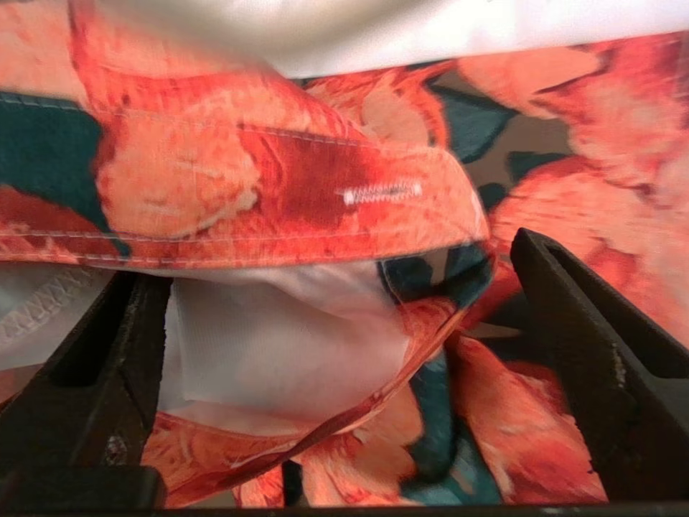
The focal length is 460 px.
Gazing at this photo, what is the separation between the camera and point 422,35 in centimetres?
17.3

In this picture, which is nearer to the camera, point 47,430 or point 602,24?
point 47,430

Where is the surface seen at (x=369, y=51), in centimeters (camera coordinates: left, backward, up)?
(-1.0, -18.4, 8.2)

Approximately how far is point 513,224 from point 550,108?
0.040 m

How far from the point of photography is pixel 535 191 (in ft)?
0.534

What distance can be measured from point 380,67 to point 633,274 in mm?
114

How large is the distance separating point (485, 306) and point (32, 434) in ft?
0.494

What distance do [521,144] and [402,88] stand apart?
0.049 metres

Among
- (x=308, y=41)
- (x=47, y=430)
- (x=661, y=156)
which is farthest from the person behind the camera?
(x=308, y=41)

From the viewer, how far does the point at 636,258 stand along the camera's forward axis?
14.8cm

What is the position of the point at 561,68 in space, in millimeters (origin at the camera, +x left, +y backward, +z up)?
(-68, -151, 60)

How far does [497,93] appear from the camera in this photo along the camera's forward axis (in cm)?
16.4

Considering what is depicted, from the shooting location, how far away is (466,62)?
6.55 inches

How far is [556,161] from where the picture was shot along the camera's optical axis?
0.158m

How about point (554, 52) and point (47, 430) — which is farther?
point (554, 52)

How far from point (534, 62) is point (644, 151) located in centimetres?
4.4

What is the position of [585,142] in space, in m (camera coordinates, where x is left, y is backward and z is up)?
(-0.076, -0.153, 0.037)

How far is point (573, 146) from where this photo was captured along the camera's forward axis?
15.5cm

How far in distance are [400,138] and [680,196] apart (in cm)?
9.1

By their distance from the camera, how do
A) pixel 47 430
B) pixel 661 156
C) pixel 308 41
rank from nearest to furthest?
pixel 47 430
pixel 661 156
pixel 308 41

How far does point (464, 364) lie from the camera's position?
172mm

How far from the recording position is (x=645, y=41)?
0.138 m
